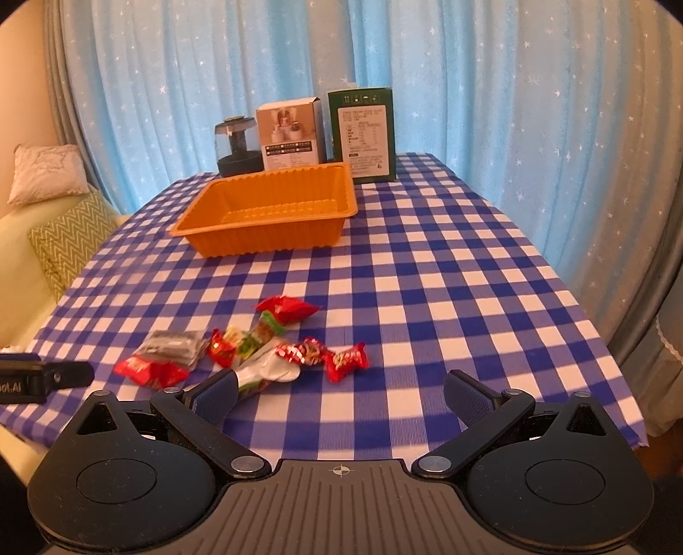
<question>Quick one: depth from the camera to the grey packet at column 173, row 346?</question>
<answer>29.6cm.</answer>
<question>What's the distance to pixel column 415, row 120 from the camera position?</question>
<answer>80.1cm.</answer>
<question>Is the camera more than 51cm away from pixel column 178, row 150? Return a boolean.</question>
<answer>True</answer>
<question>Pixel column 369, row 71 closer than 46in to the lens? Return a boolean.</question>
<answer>True</answer>
